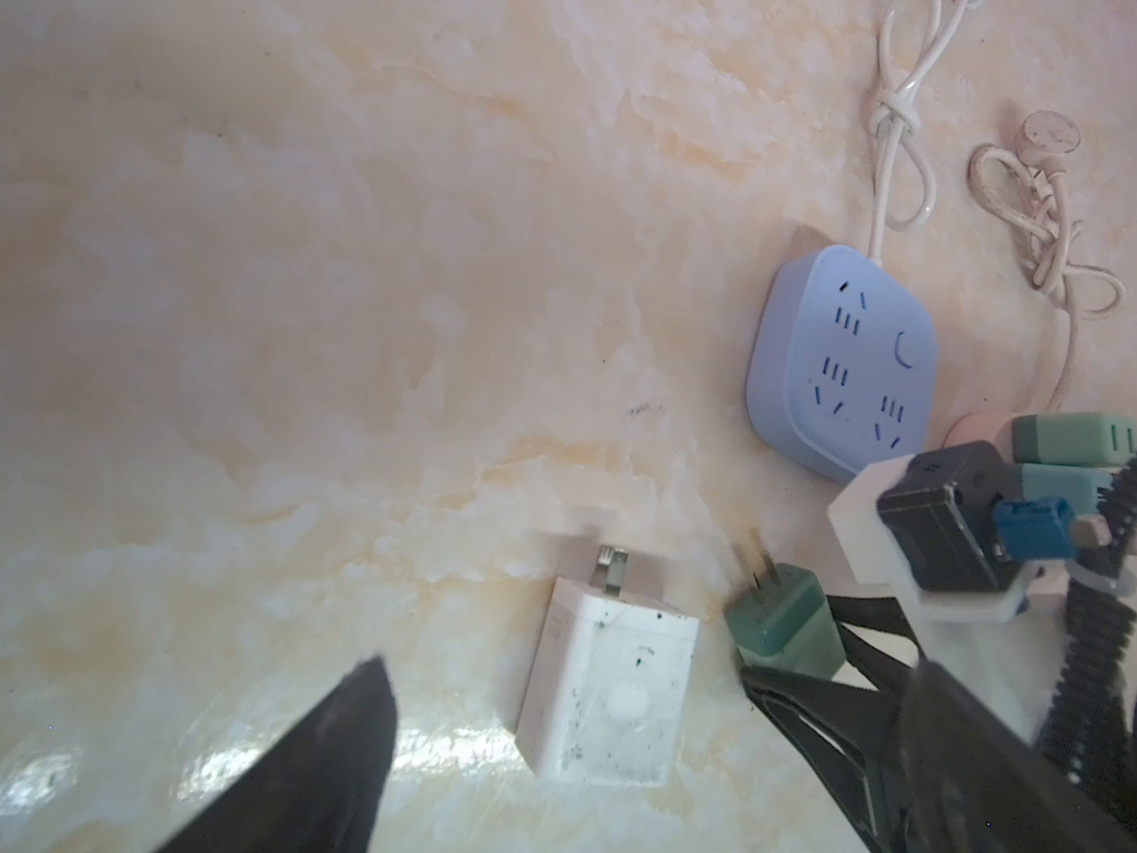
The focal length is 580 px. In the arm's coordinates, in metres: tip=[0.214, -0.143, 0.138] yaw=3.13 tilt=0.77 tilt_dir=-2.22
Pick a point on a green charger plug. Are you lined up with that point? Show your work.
Green charger plug: at (782, 623)
Where the gripper would land, going straight down: (454, 562)
Error right in the picture ≈ 0.132 m
Error up in the picture ≈ -0.032 m
Picture right, in the arm's axes = (cos(yaw), sin(yaw)) = (cos(3.13), sin(3.13)) = (-1.000, 0.012)
Picture up, in the arm's axes = (-sin(yaw), cos(yaw)) = (-0.012, -1.000)
Move = error right × picture right + error up × picture up = 0.132 × (-1.000, 0.012) + (-0.032) × (-0.012, -1.000) = (-0.132, 0.034) m
Target = tip + move = (0.214, -0.143) + (-0.132, 0.034) = (0.082, -0.109) m
Length of the move = √((-0.132)² + 0.034²) = 0.136 m
Lined up (within 0.02 m)? 0.136 ≥ 0.02, so no
